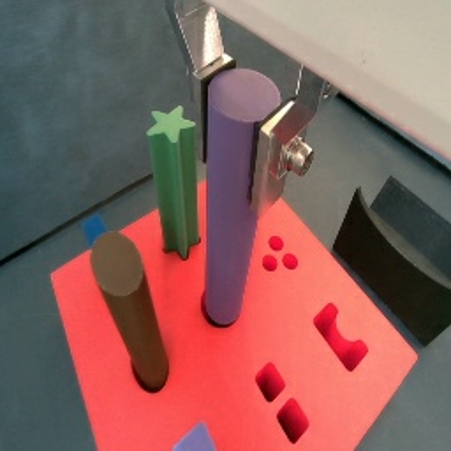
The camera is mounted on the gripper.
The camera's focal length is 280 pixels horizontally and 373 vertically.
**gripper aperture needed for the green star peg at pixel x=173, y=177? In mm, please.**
about 32 millimetres

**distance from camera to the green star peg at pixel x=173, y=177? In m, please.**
about 0.210 metres

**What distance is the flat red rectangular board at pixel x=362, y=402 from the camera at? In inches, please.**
about 8.0 inches

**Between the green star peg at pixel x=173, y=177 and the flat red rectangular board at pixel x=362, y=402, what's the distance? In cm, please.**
about 19.0 centimetres

